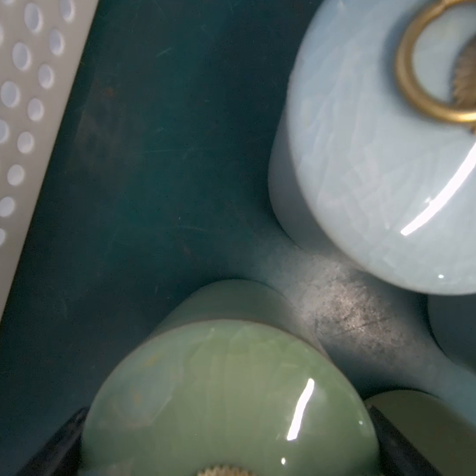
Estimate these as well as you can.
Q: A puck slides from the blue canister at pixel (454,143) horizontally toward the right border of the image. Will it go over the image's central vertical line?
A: No
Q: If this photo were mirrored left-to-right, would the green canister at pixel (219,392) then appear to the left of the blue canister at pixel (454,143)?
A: No
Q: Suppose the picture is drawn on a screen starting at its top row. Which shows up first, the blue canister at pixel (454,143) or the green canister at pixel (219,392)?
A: The blue canister
